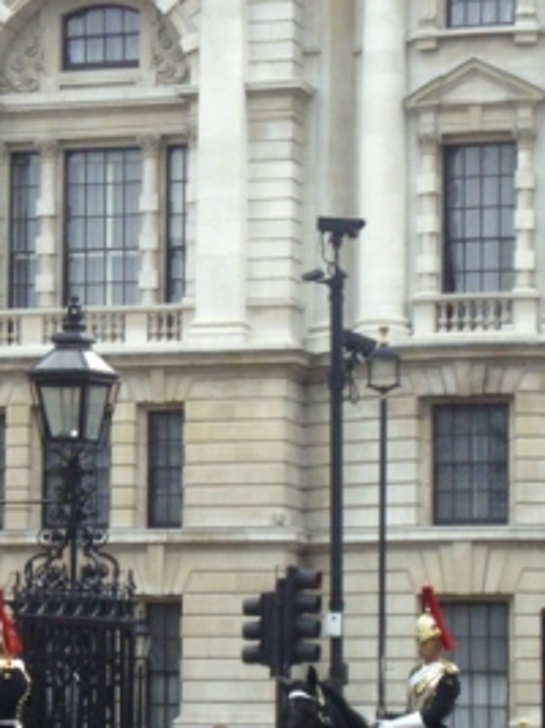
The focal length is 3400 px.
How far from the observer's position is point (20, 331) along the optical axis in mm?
60217

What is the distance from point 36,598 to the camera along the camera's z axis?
2600 centimetres

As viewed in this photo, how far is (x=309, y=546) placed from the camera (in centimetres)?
5926

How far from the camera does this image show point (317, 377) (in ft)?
194

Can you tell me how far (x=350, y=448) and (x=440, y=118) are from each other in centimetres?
588

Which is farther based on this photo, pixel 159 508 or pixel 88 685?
pixel 159 508

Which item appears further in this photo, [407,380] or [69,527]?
[407,380]

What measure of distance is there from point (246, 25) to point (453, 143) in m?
4.18

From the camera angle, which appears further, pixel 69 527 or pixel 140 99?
pixel 140 99

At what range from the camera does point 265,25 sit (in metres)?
59.7

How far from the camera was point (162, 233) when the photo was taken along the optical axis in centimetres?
6052

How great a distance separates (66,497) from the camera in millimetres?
27845

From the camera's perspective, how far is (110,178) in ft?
201

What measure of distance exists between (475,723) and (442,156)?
983 centimetres

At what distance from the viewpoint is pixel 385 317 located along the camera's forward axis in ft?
191

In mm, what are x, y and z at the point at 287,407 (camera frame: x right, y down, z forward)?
(258, 752, 58704)

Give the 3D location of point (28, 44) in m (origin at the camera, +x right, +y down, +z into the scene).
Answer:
(-4.42, -5.78, 61.78)

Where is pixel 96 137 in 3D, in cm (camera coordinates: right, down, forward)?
(-316, -407, 6125)

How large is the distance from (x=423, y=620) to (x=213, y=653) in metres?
32.2

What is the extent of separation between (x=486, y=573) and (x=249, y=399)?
5.12 metres

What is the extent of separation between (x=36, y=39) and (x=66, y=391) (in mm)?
33798
